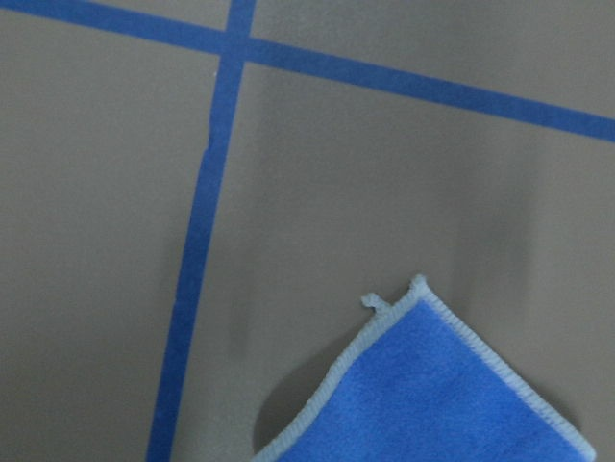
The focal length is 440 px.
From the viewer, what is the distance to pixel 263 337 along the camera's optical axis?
7.38 inches

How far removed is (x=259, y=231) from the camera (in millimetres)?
184

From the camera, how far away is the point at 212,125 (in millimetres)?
180

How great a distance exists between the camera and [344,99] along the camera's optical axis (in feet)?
0.596

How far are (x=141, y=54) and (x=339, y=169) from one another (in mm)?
91

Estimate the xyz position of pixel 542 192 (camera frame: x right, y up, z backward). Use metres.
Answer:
(0.098, 0.016, -0.187)

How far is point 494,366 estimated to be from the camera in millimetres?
191

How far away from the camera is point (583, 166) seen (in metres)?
0.187

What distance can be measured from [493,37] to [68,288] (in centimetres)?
20.2

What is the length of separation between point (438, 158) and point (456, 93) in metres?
0.027

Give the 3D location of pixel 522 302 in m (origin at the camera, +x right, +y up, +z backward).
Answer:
(0.092, -0.031, -0.191)

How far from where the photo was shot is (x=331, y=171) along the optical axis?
0.183 metres

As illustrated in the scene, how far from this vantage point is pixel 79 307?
183mm

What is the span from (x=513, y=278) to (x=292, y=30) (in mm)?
139

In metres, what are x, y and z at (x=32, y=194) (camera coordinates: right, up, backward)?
(-0.111, 0.014, -0.179)

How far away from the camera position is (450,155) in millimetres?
184

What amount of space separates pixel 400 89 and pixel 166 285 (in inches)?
4.94

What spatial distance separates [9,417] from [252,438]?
4.01 inches
